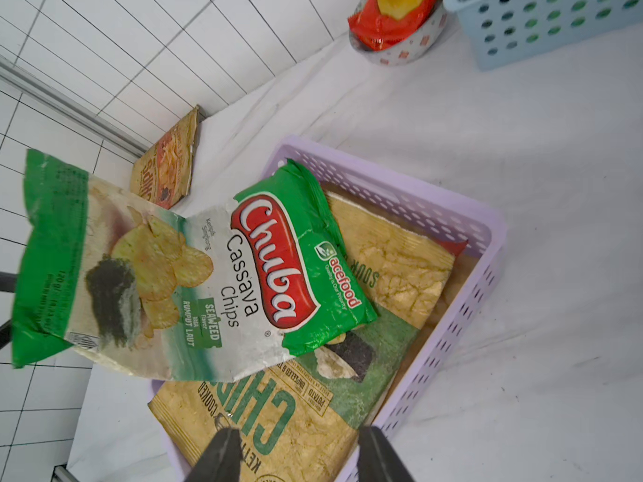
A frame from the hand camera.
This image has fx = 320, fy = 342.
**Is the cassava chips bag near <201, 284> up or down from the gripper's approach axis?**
Down.

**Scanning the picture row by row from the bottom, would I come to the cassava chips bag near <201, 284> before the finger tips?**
No.

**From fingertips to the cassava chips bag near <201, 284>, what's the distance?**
Roughly 212 mm.

